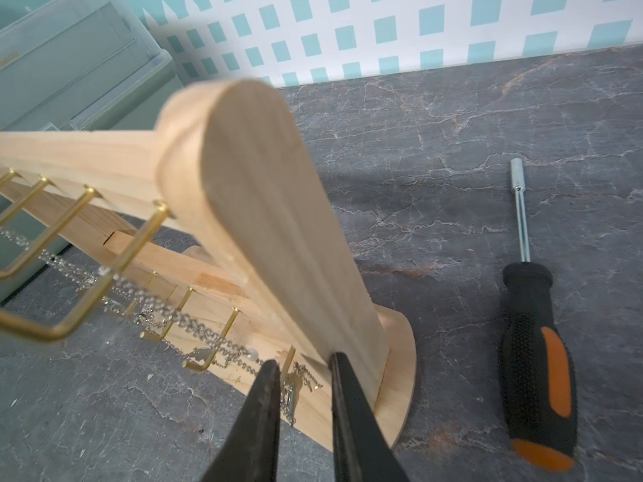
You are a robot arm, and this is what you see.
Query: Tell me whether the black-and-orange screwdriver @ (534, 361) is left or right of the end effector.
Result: right
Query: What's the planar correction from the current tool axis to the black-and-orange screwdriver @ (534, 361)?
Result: 0.117 m to the right, then 0.035 m down
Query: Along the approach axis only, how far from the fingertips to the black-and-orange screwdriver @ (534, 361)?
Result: approx. 0.037 m
